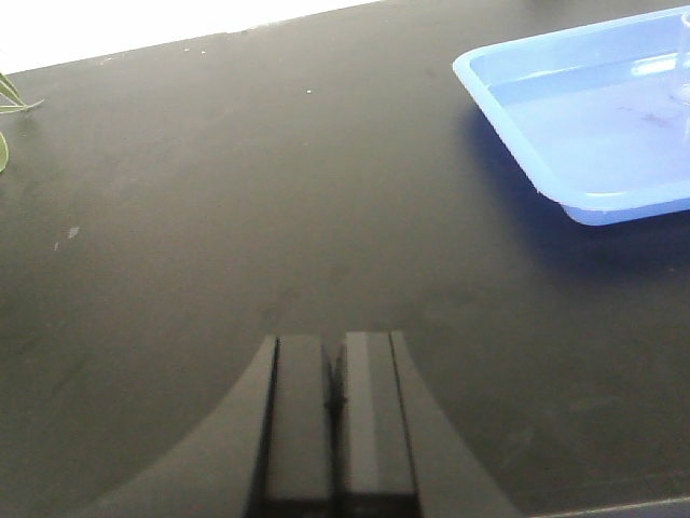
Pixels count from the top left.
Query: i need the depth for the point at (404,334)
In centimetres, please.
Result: about 27.2cm
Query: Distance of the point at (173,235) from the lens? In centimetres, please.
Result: about 38.3cm
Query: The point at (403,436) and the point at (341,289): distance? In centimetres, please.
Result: about 22.6cm
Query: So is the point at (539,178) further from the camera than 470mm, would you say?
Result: no
